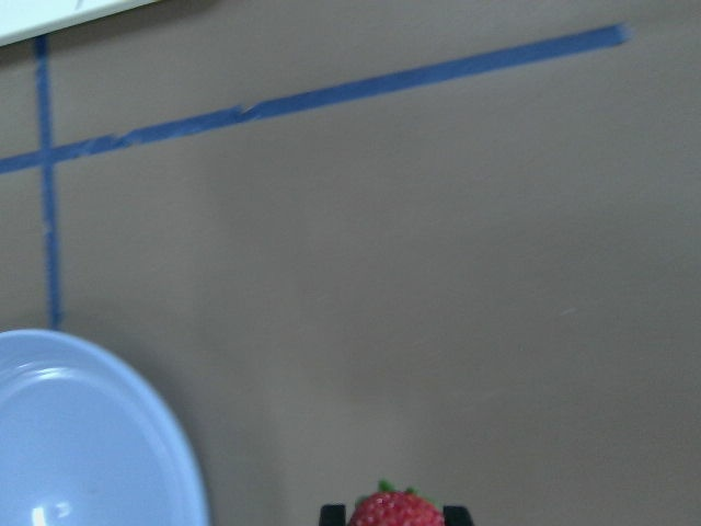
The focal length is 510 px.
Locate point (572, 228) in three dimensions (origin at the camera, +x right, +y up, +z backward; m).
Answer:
(0.100, 0.015, -0.231)

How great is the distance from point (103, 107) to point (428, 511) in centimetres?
28.3

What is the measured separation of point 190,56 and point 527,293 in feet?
0.738

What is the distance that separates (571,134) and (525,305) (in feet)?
0.268

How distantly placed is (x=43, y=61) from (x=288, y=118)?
0.564 feet

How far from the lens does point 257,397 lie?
260 mm

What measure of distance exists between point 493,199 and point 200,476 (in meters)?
0.204

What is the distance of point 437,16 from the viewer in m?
0.254

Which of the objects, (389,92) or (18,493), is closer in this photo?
(389,92)

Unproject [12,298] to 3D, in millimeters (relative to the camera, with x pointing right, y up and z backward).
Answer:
(-205, -23, -305)

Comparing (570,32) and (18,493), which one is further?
(18,493)

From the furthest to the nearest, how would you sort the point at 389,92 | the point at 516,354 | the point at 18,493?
the point at 18,493 > the point at 389,92 > the point at 516,354

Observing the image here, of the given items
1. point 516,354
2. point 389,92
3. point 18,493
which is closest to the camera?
point 516,354

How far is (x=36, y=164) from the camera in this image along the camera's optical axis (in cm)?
31.0

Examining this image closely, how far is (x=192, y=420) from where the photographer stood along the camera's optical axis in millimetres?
267

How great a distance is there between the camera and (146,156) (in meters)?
0.291

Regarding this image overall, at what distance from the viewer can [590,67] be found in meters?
0.234

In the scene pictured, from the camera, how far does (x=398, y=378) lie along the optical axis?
24.5 centimetres

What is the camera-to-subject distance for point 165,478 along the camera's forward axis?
261 mm

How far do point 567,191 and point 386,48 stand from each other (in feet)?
0.378

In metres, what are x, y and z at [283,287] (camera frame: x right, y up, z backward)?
(-0.036, -0.014, -0.264)

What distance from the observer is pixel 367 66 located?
26.2 centimetres
